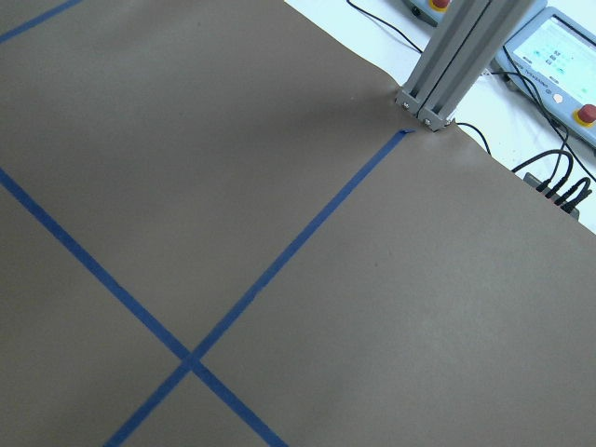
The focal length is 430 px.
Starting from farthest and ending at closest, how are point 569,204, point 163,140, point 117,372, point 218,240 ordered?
point 569,204 > point 163,140 > point 218,240 > point 117,372

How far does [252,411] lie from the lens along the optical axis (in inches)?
14.24

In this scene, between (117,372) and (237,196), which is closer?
(117,372)

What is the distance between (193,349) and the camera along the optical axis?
374 millimetres

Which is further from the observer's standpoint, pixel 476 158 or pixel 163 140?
pixel 476 158

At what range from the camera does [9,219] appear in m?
0.394

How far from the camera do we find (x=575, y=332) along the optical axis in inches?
17.40

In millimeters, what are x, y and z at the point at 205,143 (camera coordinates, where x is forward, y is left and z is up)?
(463, 101, 84)

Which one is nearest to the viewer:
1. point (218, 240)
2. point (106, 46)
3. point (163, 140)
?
point (218, 240)

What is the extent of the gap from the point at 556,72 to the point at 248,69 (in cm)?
53.6

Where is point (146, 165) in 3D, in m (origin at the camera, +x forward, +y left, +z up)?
(0.440, 0.156, 0.058)

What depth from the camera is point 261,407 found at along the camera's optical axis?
14.32 inches

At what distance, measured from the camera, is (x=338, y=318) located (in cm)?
40.7

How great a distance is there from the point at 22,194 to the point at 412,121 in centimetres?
42.4

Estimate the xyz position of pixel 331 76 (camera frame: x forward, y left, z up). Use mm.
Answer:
(532, -39, 179)

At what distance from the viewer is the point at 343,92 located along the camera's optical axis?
1.719ft

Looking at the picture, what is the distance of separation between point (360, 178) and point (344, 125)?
72 mm

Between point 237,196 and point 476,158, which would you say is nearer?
point 237,196

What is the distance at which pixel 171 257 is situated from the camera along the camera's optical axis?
40.5 centimetres

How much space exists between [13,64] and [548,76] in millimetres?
765

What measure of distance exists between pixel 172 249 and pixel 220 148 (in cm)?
12.3

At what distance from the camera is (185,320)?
38.3cm

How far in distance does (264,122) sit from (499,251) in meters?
0.295
